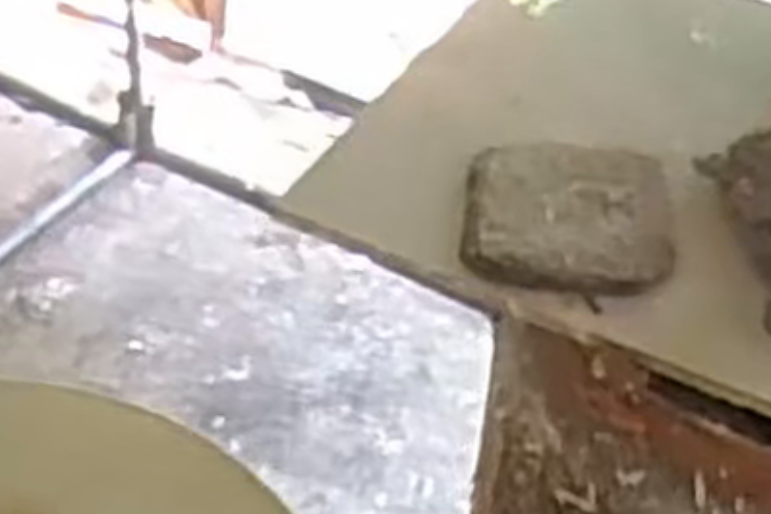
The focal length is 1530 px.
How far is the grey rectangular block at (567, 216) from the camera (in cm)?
81.4
